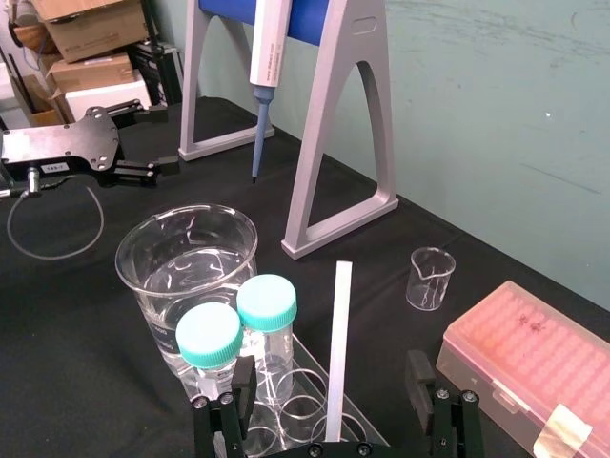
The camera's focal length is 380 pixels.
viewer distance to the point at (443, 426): 141 mm
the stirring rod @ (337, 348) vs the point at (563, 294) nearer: the stirring rod @ (337, 348)
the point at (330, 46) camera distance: 306 mm
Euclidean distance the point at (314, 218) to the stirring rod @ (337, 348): 312 mm
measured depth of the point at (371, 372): 310 mm
